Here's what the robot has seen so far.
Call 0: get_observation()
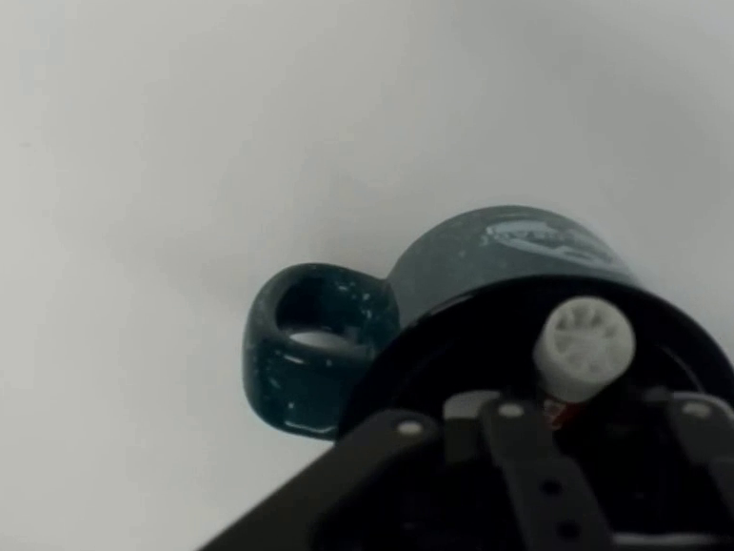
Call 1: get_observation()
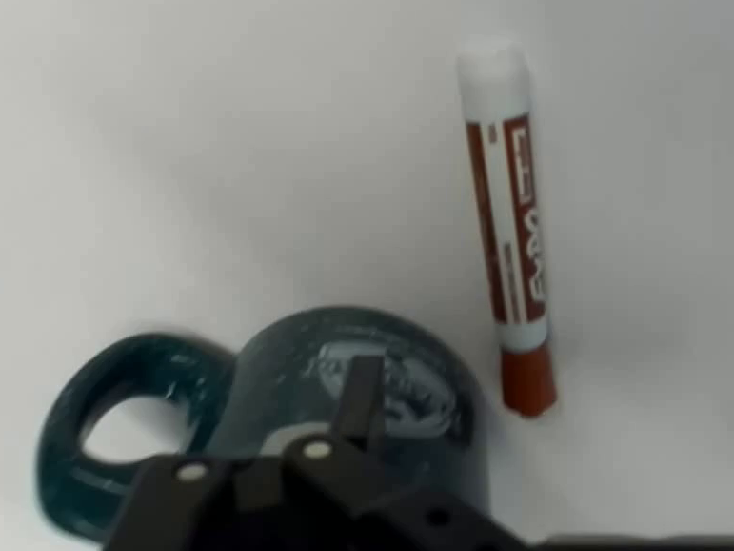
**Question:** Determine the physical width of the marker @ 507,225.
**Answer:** 1.9 centimetres

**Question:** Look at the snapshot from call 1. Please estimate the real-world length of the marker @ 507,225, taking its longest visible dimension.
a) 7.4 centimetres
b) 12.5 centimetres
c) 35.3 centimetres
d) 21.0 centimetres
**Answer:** b

